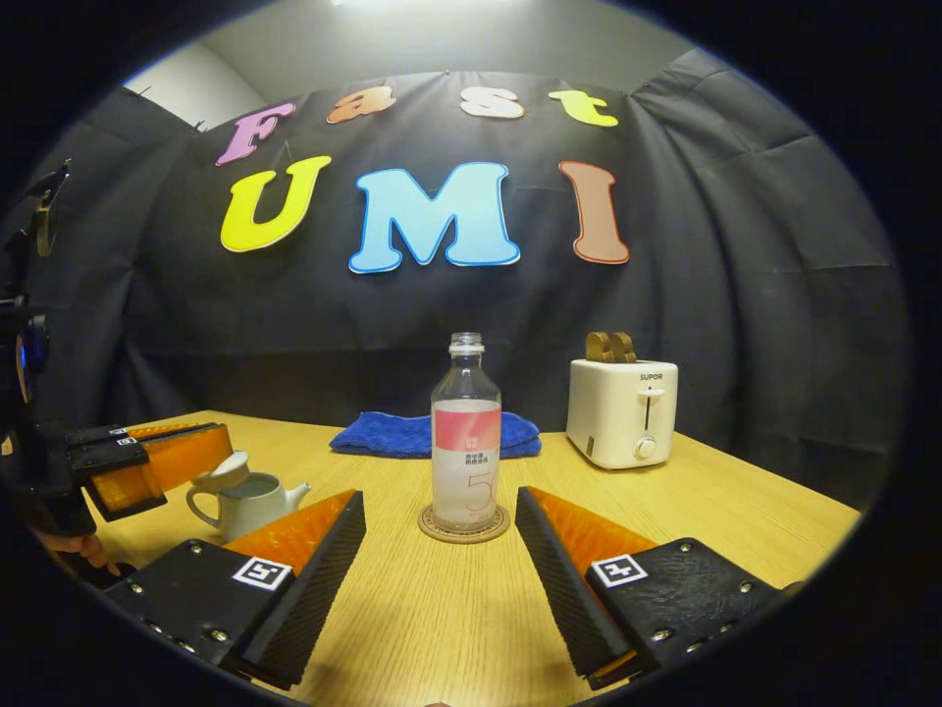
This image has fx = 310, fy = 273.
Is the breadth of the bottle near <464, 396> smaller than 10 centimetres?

Yes

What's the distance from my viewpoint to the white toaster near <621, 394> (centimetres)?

The camera is 35.7 centimetres from the white toaster near <621, 394>.

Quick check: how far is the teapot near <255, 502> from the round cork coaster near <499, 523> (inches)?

Estimated: 8.7 inches.

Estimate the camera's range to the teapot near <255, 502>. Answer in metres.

About 0.190 metres from the camera.

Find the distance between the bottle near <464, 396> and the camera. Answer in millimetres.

It's 246 millimetres away.

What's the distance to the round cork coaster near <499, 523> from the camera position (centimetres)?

Around 26.2 centimetres.

